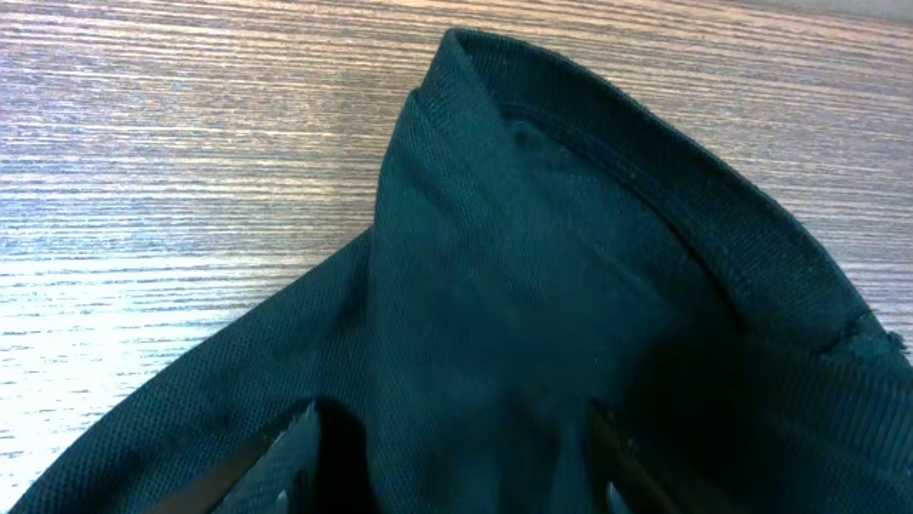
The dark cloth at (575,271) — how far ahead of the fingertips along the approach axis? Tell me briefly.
1.4 inches in the pointing direction.

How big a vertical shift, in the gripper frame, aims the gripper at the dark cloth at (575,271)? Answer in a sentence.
It's 0.6 inches up.

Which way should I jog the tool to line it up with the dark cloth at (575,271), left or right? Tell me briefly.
Right, judging by the image.

